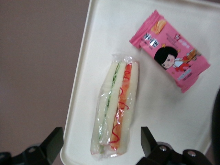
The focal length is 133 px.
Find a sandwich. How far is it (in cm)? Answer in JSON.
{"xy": [115, 106], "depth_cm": 21.5}
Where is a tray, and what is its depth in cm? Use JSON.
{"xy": [161, 113], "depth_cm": 24.3}
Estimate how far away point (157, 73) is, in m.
0.229
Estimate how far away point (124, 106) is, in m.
0.217
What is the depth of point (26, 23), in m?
0.261
